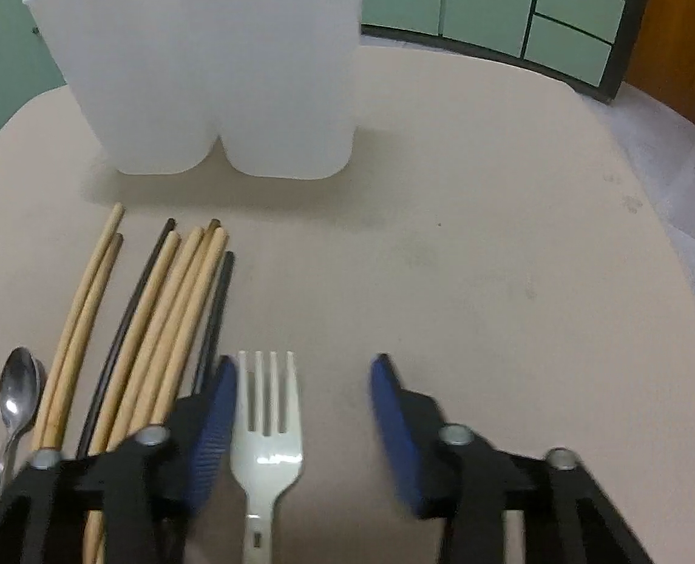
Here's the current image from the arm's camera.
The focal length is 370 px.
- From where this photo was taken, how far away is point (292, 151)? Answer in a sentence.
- The scene depth at point (292, 151) is 6.4 inches.
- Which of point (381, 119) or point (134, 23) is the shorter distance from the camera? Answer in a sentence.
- The nearer to the camera, of point (381, 119) and point (134, 23), is point (134, 23).
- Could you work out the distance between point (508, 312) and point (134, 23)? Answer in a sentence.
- Measured point to point, point (508, 312) and point (134, 23) are 7.5 inches apart.
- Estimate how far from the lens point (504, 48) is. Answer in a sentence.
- The estimated depth of point (504, 48) from the camera is 48.9 inches.
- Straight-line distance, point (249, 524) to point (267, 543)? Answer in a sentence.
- Going straight from point (249, 524) to point (267, 543) covers 0.3 inches.
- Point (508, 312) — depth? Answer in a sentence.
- The distance between the lens and point (508, 312) is 5.5 inches.
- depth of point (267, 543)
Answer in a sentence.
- Relative to the camera, point (267, 543) sits at a depth of 3.7 inches.
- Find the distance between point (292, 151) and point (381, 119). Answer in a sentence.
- As the crow flies, point (292, 151) to point (381, 119) is 2.8 inches.
